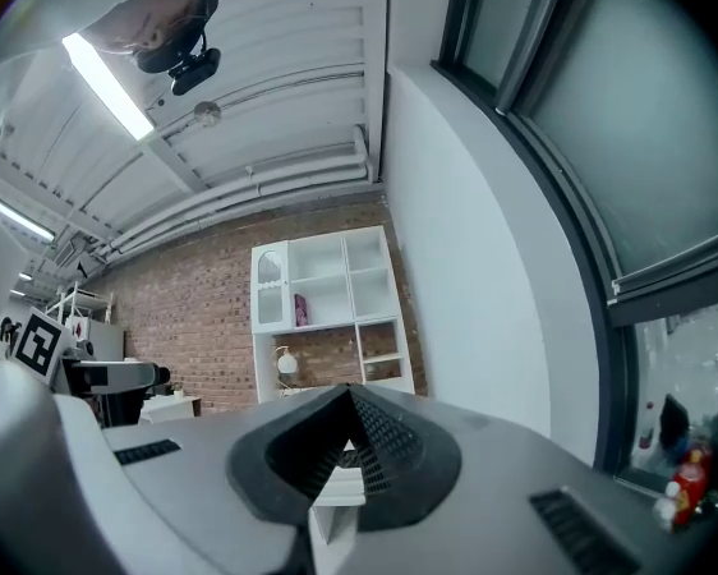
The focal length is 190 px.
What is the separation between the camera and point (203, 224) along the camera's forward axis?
1828mm

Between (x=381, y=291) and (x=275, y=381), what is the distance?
109.7cm

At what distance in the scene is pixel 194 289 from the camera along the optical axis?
164.6 cm

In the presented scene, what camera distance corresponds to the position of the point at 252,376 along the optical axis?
4.679ft

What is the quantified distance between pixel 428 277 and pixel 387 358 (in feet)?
1.83

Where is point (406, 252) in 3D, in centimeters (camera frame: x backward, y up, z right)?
(-148.6, 27.6, 37.6)

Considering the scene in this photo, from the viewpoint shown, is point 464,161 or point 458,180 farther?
point 458,180

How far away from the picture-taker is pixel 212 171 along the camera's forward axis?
1580 mm

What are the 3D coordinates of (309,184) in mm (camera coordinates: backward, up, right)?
(-1589, 924, -433)

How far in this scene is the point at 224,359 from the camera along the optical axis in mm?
1462

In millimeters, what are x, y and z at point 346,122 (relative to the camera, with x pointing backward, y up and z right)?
(-1437, 1487, -96)

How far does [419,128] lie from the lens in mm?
796

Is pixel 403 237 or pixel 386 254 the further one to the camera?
pixel 403 237

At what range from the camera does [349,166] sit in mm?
1577

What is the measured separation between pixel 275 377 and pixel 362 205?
5.701 feet

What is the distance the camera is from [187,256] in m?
1.76

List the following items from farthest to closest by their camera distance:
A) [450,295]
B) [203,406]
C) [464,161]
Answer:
[203,406] → [450,295] → [464,161]

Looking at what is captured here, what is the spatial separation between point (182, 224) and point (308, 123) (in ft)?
5.83

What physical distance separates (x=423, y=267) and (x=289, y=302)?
35.44 inches

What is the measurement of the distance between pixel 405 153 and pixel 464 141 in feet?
2.13

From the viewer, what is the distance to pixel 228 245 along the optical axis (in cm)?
176.2

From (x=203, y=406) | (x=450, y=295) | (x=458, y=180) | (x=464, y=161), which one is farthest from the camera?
(x=203, y=406)

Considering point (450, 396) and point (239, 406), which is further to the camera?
point (239, 406)
